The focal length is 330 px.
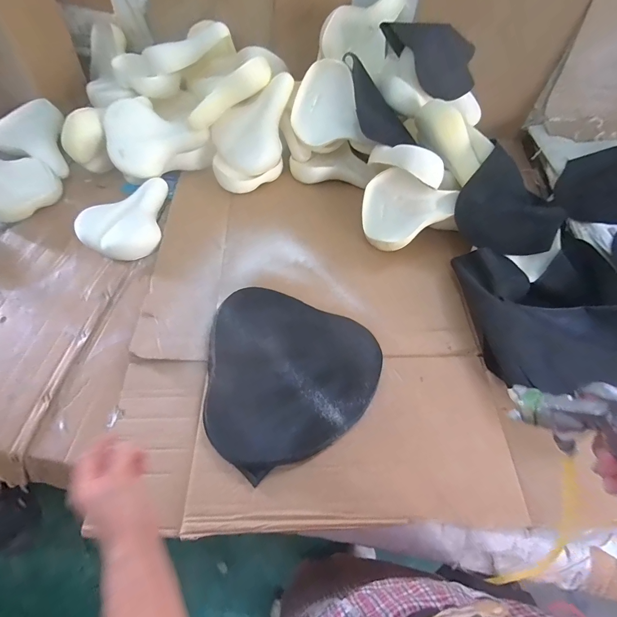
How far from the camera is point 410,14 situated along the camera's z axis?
0.875 meters

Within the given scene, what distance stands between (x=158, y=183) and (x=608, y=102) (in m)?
1.236

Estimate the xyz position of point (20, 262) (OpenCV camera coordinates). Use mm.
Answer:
(-671, -106, 769)

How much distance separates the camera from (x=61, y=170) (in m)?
0.926

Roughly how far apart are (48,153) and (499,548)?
1355 millimetres

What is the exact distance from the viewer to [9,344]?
0.654m

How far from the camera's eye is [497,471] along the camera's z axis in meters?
0.561

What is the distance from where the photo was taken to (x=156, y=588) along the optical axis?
31.1 centimetres

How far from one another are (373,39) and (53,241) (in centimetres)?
97.1

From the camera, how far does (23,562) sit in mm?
1028

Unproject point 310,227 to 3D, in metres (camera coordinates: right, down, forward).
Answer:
(0.004, -0.207, 0.842)

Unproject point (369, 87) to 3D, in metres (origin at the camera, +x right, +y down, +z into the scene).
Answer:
(0.146, -0.531, 0.795)

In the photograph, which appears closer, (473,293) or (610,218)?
(473,293)

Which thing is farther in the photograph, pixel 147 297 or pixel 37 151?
pixel 37 151

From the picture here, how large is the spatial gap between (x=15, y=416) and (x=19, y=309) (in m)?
0.236

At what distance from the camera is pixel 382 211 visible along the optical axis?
0.775 meters

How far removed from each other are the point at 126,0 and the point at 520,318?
1373mm

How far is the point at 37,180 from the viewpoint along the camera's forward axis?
824 mm

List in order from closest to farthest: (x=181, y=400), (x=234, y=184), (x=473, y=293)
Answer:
(x=181, y=400)
(x=473, y=293)
(x=234, y=184)

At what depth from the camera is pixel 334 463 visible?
1.847 ft

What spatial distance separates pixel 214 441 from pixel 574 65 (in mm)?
1250

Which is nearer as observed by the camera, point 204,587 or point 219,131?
point 219,131

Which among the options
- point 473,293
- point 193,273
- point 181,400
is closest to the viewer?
point 181,400
